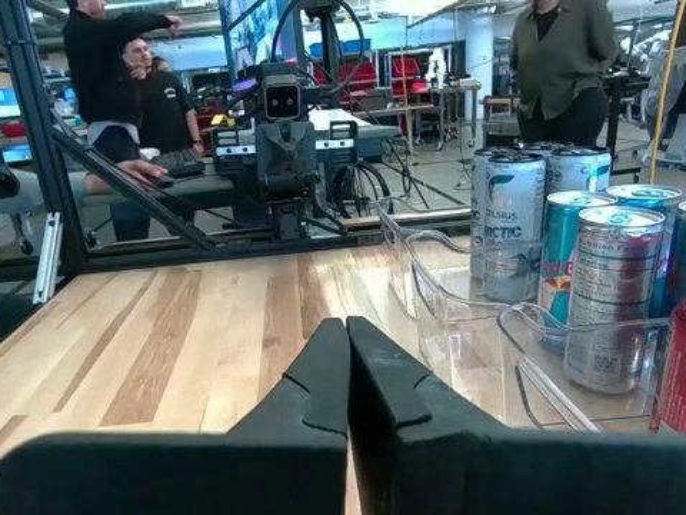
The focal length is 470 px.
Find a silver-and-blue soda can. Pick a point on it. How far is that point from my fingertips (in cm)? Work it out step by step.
Where the fingertips would meet: pixel (339, 338), depth: about 10.9 cm
Silver-and-blue soda can: pixel (578, 165), depth: about 46.8 cm
Ahead = object depth - fingertip depth = 46.8 - 10.9 = 35.9 cm
Right of the fingertips: about 27.7 cm
Down from the fingertips: about -11.3 cm
Distance = sqrt(ahead^2 + right^2 + down^2) = sqrt(35.9^2 + 27.7^2 + (-11.3)^2) = 46.7 cm
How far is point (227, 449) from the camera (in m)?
0.04
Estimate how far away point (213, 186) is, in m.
1.11
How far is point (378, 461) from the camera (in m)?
0.07
